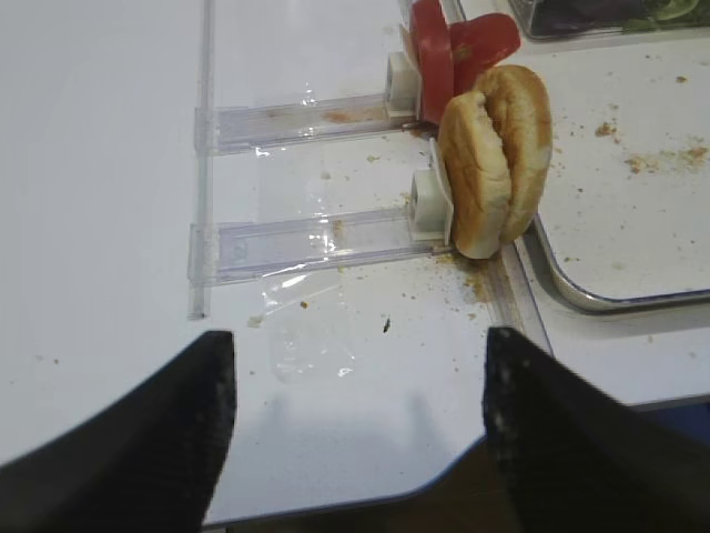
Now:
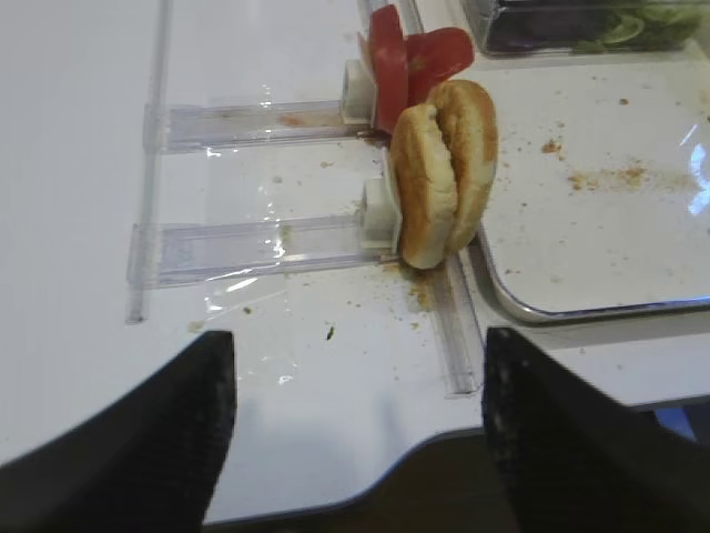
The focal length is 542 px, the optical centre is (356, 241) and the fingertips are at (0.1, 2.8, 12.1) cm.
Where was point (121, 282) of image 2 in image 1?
[182, 280]
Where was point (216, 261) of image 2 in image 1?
[271, 257]
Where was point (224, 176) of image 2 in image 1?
[274, 174]
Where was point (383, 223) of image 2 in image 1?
[434, 215]
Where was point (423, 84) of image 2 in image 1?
[468, 72]
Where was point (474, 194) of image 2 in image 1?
[529, 181]
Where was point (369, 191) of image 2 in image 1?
[419, 183]
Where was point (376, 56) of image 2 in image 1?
[419, 46]
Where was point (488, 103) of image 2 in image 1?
[539, 86]
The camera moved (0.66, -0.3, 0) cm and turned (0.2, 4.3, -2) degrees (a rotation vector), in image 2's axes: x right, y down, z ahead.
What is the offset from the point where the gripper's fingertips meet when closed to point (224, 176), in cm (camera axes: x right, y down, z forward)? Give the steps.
In image 1: (274, 174)
Lens distortion: small
Without the rotation = (274, 174) rotated by (-0.2, -4.3, 2) degrees = (234, 171)
Disparity in x = 234 - 224 = 10 px
Pixels from centre = 234 - 356 = -122 px
Depth = (focal length * move right - pixels from centre * move ahead) / disparity = (542 * 0.66 - (-122) * 0) / 10 = (357.72 - 0) / 10 = 357.72 / 10 = 35.8 cm
Right of the camera = (x - centre x) * depth / focal length = (224 - 356) * 35.8 / 542 = -8.7 cm
Down from the camera = (y - centre y) * depth / focal length = (176 - 241) * 35.8 / 542 = -4.3 cm
From the fingertips = (right, down, depth) - fingertips = (-8.7, -4.3, 35.8) - (0.1, 2.8, 12.1) = (-8.8, -7.1, 23.7) cm
Would the fingertips close on that exact spot? no
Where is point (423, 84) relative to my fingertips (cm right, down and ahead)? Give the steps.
In image 1: (468, 72)
Lens distortion: small
Without the rotation = (468, 72) rotated by (-0.2, -4.3, 2) degrees = (432, 79)
Disparity in x = 432 - 423 = 9 px, too small to triangulate
Depth by eye ≈ 33.9 cm
Right of the camera = (x - centre x) * depth / focal length = (423 - 356) * 33.9 / 542 = 4.2 cm
Down from the camera = (y - centre y) * depth / focal length = (84 - 241) * 33.9 / 542 = -9.8 cm
From the fingertips = (right, down, depth) - fingertips = (4.2, -9.8, 33.9) - (0.1, 2.8, 12.1) = (4.1, -12.6, 21.8) cm
Would the fingertips close on that exact spot? no
